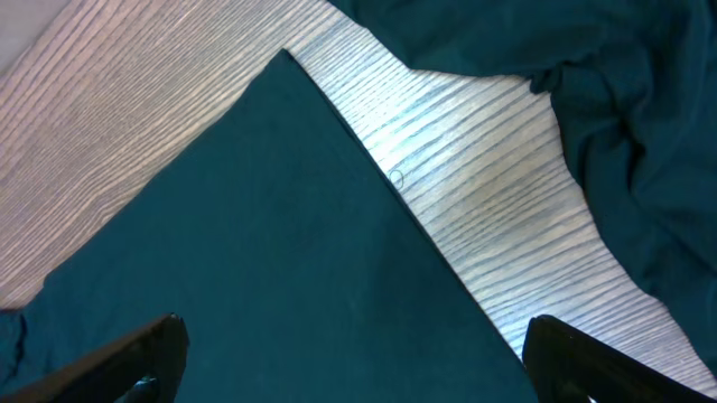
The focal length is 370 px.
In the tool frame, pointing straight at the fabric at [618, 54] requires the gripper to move up.
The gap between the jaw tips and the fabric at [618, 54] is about 24 centimeters.
